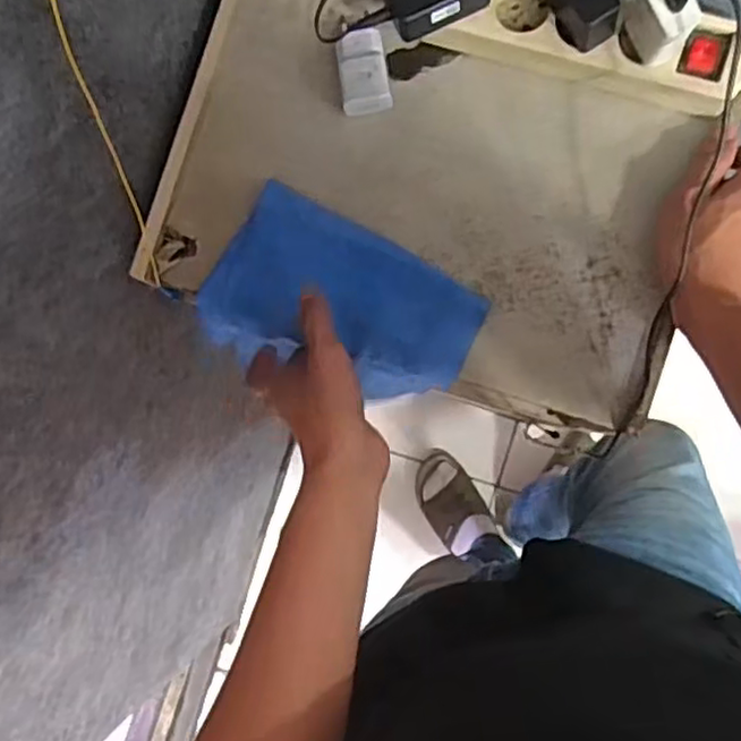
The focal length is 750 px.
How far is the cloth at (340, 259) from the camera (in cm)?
56.2
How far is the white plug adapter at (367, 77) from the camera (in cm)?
55.6
